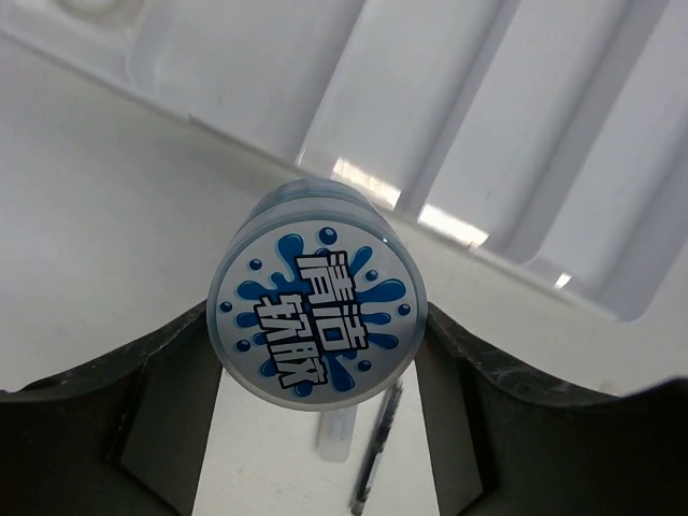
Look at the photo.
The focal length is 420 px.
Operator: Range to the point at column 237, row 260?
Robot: It's 11.4 centimetres away.
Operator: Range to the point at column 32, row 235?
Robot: It's 26.8 centimetres away.
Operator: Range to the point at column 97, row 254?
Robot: It's 27.4 centimetres away.
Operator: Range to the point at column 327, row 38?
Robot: It's 26.0 centimetres away.
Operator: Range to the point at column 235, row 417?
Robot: It's 30.6 centimetres away.
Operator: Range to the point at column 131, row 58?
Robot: It's 25.0 centimetres away.
